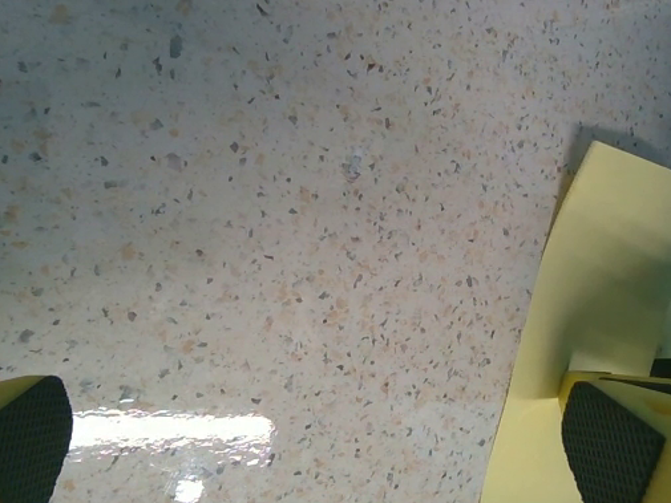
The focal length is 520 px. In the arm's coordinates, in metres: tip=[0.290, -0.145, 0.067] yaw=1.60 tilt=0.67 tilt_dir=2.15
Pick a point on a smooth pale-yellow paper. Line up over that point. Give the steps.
Smooth pale-yellow paper: at (629, 262)
Going straight down, the gripper lands at: (197, 314)
Offset right in the image ≈ 0.220 m
Offset up in the image ≈ -0.013 m, after correcting for the viewing angle (in raw pixels, the point is above the landing spot)
Image right, in the arm's axes = (cos(yaw), sin(yaw)) = (cos(1.60), sin(1.60)) = (-0.029, 1.000)
Image up, in the arm's axes = (-sin(yaw), cos(yaw)) = (-1.000, -0.029)
Move = offset right × image right + offset up × image up = 0.220 × (-0.029, 1.000) + (-0.013) × (-1.000, -0.029) = (0.007, 0.220) m
New position = tip + move = (0.290, -0.145) + (0.007, 0.220) = (0.297, 0.075) m
Distance to move = √(0.007² + 0.220²) = 0.220 m
Lined up already (within 0.02 m)? 0.220 ≥ 0.02, so no
